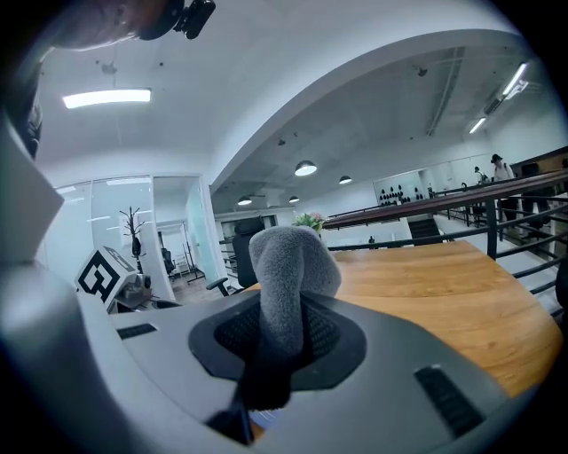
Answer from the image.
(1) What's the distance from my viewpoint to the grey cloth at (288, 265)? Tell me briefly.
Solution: Relative to the camera, the grey cloth at (288, 265) sits at a depth of 0.09 metres.
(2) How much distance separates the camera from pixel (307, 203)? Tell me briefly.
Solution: Measured from the camera, pixel (307, 203) is 5.47 metres away.
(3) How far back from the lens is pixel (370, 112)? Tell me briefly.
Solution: Pixel (370, 112) lies at roughly 2.20 metres from the camera.
